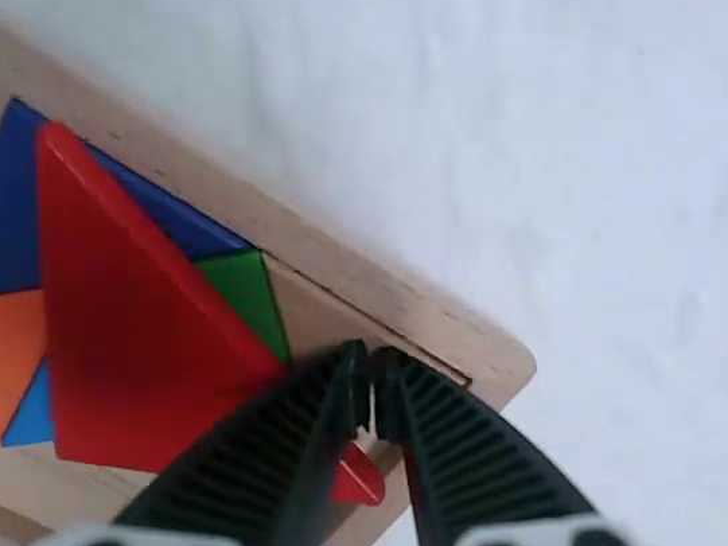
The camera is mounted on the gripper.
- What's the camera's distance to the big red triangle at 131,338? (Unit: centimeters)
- 12.6 cm
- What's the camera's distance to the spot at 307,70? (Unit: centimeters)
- 11.2 cm
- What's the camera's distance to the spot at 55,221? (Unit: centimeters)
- 11.8 cm
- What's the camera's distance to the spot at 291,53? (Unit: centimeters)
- 11.1 cm
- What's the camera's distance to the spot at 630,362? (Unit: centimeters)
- 13.4 cm
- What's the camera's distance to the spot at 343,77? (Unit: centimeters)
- 11.2 cm
